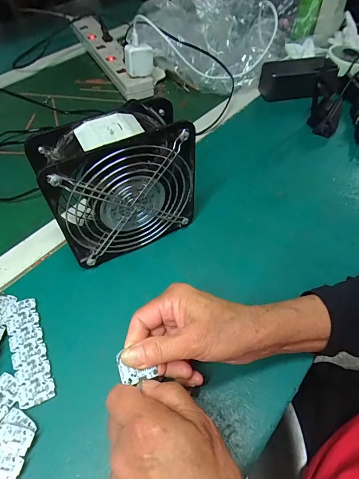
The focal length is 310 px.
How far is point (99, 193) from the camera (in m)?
0.299
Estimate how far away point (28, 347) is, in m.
0.295
